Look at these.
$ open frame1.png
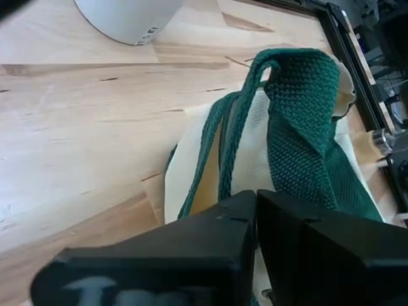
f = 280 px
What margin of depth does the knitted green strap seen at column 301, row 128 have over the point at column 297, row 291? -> roughly 3.5 centimeters
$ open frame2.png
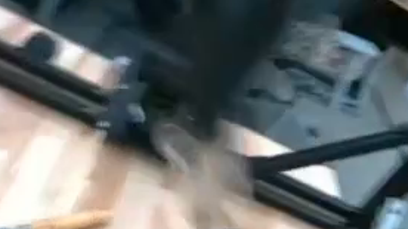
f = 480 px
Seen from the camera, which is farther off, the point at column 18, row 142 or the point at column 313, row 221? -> the point at column 313, row 221
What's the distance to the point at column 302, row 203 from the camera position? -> roughly 72.2 centimeters
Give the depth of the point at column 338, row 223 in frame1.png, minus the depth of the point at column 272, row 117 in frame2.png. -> -279.7 centimeters
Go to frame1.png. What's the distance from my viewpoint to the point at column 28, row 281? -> roughly 15.0 centimeters
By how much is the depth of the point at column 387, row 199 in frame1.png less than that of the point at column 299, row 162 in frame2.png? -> 20.1 centimeters
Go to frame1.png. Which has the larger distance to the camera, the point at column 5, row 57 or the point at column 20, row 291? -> the point at column 5, row 57
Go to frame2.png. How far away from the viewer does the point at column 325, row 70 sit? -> roughly 225.9 centimeters
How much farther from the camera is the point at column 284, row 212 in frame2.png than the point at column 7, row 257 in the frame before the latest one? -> 55.8 centimeters
